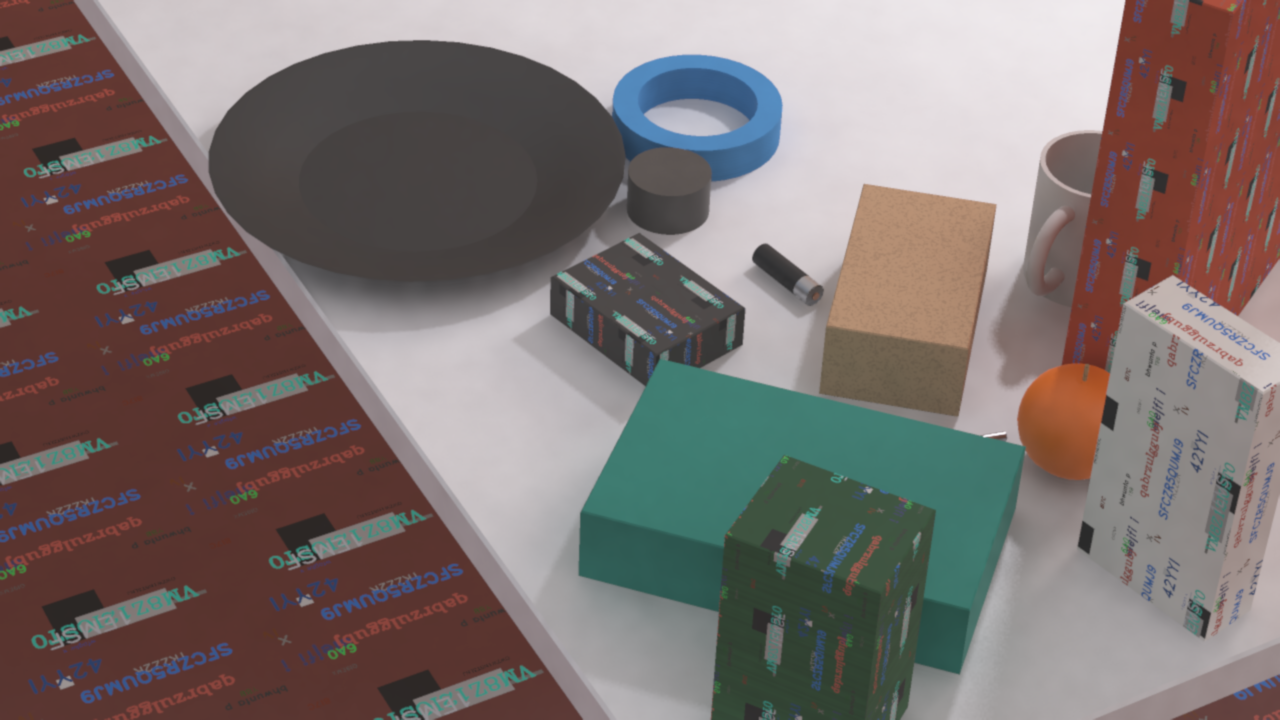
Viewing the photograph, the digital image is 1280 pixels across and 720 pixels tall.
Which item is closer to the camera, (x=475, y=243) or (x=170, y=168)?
(x=475, y=243)

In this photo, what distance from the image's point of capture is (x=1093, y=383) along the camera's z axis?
147.7cm

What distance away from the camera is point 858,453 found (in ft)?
4.74

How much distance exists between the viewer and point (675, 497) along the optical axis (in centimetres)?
141.3

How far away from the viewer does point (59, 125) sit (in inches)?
113.63

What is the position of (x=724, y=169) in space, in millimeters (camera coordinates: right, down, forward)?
(52, -118, 1704)

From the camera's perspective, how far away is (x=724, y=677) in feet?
4.33

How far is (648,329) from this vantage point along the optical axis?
1.55 m

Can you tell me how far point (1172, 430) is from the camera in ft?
4.48

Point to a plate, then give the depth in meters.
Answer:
(416, 160), 1.707 meters

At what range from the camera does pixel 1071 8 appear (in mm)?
1879

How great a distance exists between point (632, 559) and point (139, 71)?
0.58 metres

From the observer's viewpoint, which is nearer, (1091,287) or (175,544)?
(1091,287)

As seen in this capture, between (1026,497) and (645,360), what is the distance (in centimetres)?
22.5

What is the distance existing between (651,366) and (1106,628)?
29.6 cm

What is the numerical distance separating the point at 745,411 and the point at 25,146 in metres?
1.57

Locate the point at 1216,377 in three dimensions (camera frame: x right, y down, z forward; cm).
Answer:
(27.8, 0.8, 132.5)

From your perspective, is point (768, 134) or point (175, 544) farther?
point (175, 544)
